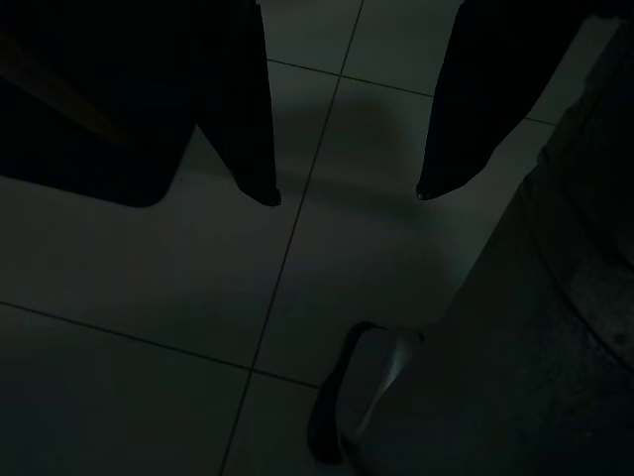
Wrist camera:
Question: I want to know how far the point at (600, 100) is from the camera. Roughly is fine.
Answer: 111 mm.

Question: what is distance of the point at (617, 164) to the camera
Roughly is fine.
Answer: 108 mm.

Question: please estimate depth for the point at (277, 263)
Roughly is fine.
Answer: 590 mm.

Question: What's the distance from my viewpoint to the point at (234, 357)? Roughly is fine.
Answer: 539 mm.

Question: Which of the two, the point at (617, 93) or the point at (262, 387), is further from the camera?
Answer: The point at (262, 387).

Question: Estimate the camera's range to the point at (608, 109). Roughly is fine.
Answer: 109 mm.

